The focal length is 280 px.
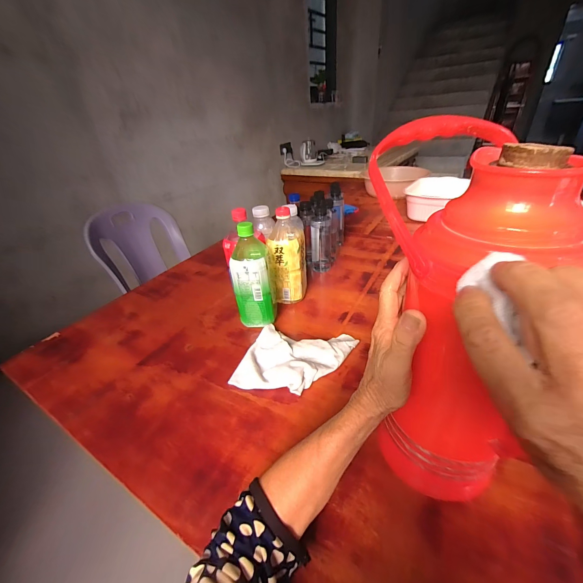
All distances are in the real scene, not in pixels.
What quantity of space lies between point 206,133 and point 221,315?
181.3cm

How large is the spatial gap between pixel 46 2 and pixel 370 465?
2.040m

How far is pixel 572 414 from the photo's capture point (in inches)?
4.86

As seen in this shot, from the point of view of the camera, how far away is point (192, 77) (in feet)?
5.858

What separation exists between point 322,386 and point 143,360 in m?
0.358

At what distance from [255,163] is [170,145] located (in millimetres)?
717

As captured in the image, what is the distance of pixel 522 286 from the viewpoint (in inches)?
5.36

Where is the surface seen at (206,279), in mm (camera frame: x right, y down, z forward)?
(-247, -35, 803)

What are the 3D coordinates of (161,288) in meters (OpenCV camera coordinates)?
(-0.371, -0.010, 0.792)

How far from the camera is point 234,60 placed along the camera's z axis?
2.013 metres

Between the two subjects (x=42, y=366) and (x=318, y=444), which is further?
(x=42, y=366)

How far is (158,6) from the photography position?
1543mm

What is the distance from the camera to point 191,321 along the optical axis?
0.645 meters

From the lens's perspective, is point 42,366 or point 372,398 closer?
point 372,398

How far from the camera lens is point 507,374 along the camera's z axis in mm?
137

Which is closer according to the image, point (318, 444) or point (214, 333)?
point (318, 444)

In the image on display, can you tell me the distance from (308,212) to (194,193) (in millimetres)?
1579

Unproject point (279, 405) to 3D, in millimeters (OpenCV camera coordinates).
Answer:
(-18, 181, 440)

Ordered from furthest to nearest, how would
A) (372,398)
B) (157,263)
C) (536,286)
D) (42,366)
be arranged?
(157,263) → (42,366) → (372,398) → (536,286)

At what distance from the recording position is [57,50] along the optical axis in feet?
4.116

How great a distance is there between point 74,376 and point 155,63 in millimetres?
1862

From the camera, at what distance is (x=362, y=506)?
0.321 meters

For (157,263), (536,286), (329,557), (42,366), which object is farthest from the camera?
(157,263)
